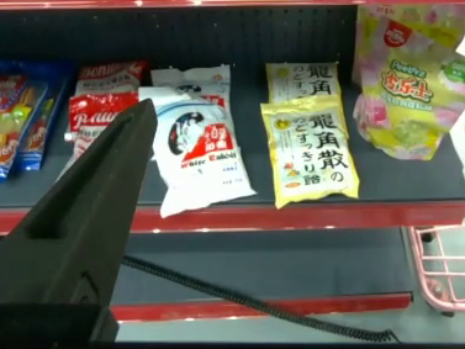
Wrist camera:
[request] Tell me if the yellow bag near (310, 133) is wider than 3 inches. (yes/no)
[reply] Yes.
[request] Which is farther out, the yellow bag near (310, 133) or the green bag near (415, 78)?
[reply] My answer is the yellow bag.
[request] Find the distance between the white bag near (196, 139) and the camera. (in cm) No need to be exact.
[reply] 60 centimetres or so.
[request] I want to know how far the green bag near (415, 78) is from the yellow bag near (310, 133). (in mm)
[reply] About 181 millimetres, straight-line.
